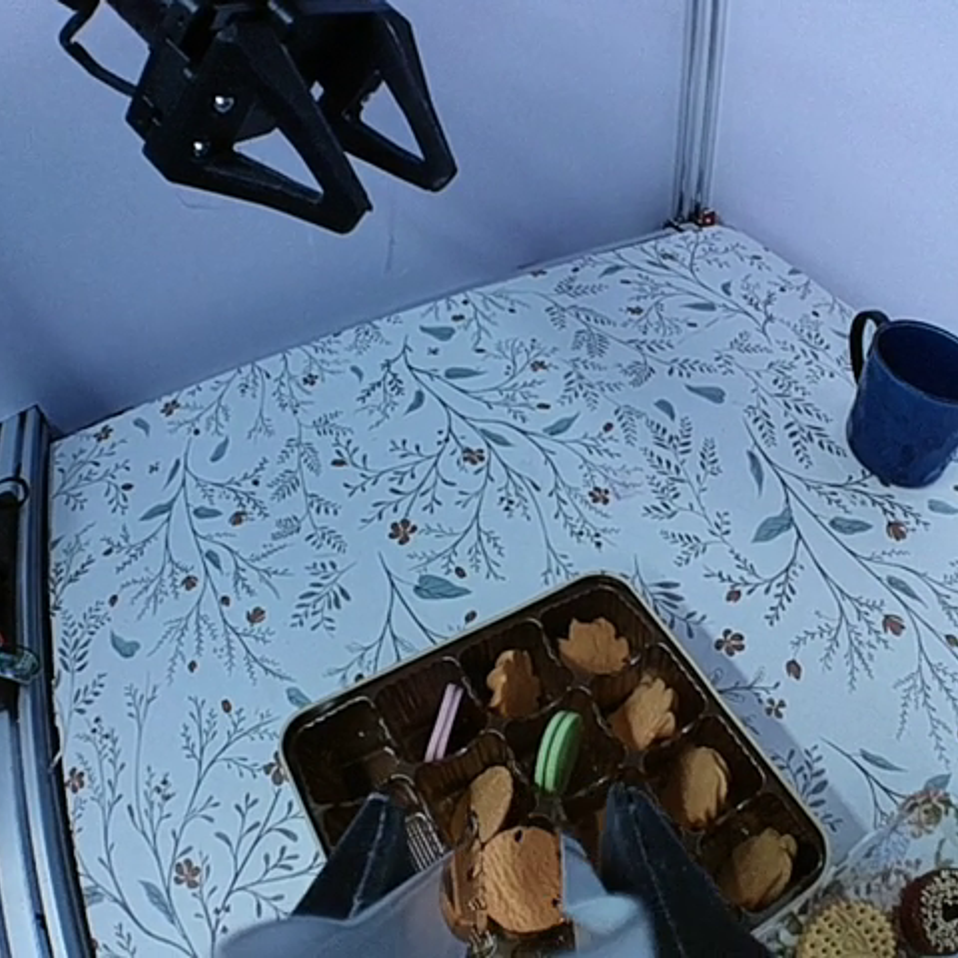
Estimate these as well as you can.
> Which way should the floral tray seen at (931, 833) slide to get closer to the centre of the photo, right or left?
Left.
> To approach the orange cookie seen at (643, 719), should a gripper at the image's centre head right or left in the picture?
Right.
